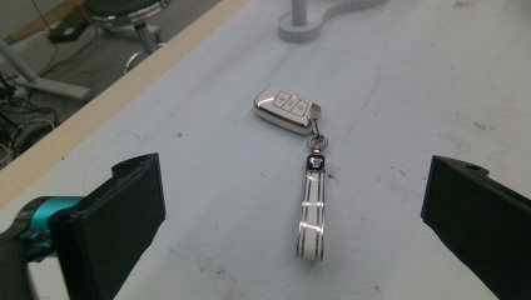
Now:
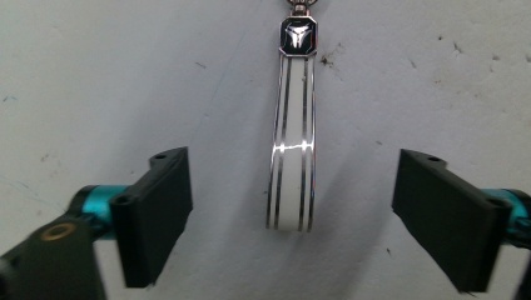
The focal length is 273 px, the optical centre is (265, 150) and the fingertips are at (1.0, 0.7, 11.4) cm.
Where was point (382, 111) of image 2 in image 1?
[364, 202]
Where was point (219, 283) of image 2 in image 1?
out of view
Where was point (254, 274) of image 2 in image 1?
[286, 299]
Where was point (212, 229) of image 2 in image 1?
[260, 265]
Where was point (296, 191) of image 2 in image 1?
[314, 228]
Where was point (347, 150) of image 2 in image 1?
[344, 223]
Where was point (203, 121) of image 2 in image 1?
[261, 202]
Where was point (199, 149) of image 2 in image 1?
[258, 217]
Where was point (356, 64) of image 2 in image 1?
[347, 178]
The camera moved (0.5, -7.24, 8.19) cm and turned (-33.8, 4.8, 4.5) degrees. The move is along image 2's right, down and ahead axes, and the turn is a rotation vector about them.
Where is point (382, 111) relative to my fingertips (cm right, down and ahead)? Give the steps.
Same point in image 1: (364, 202)
Lens distortion: small
Without the rotation = (364, 202) rotated by (33.8, -4.8, -4.5) degrees = (342, 27)
Shift in y = 27 - 111 = -84 px
Pixels from centre = 27 - 150 = -123 px
Depth = (focal length · move down - pixels from centre · move ahead) / shift = (273 · (-7.24) - (-123) · 8.19) / (-84) = (-1976.52 - (-1007.37)) / (-84) = -969.15 / (-84) = 11.5 cm
Right of the camera = (x - centre x) · depth / focal length = (382 - 265) · 11.5 / 273 = 4.9 cm
Down from the camera = (y - centre y) · depth / focal length = (111 - 150) · 11.5 / 273 = -1.6 cm
Offset = (right, down, depth) - fingertips = (4.9, -1.6, 11.5) - (1.0, 0.7, 11.4) = (3.9, -2.3, 0.1) cm
Is that point where the fingertips would close? no
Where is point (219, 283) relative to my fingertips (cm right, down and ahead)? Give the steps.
Same point in image 1: out of view, so can't triangulate
Depth by eye ≈ 12.0 cm
Right of the camera = (x - centre x) · depth / focal length = (219 - 265) · 12.0 / 273 = -2.0 cm
Down from the camera = (y - centre y) · depth / focal length = (283 - 150) · 12.0 / 273 = 5.8 cm
Offset = (right, down, depth) - fingertips = (-2.0, 5.8, 12.0) - (1.0, 0.7, 11.4) = (-3.0, 5.1, 0.6) cm
Is that point where the fingertips would close? no
